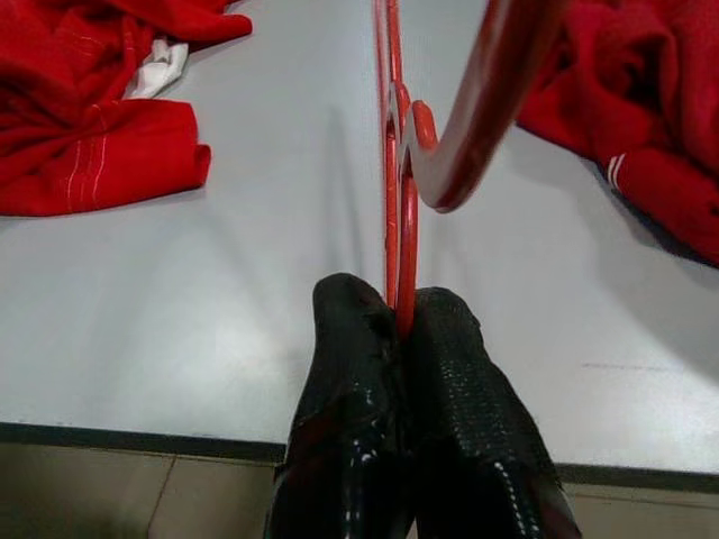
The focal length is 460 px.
Question: Guess how far the surface at <560, 401> is from the lens. I need it in cm. Use a full sentence.
Answer: Seen from the camera, the surface at <560, 401> lies at a depth of 16.1 cm.

Question: Say which is nearer to the lens: the surface at <517, 201> or the surface at <339, 97>. Use a full sentence.
Answer: Of the surface at <517, 201> and the surface at <339, 97>, the shallower in depth is the surface at <517, 201>.

Question: Guess how far the surface at <98, 285> is from the lens. I need it in cm. Use a full sentence.
Answer: The surface at <98, 285> lies at roughly 21.2 cm from the camera.

Question: How far into the scene is the surface at <202, 218>, counting from the camera in cm? Use a full sentence.
Answer: The surface at <202, 218> has a depth from the camera of 24.1 cm.

Question: Guess how far the surface at <17, 435> is from the lens. I need it in cm. Use a full sentence.
Answer: The surface at <17, 435> is at a depth of 17.4 cm.

Question: Tell me the distance from the viewpoint to the surface at <55, 181>. I need it in cm. Use a full sentence.
Answer: The distance from the camera to the surface at <55, 181> is 26.6 cm.

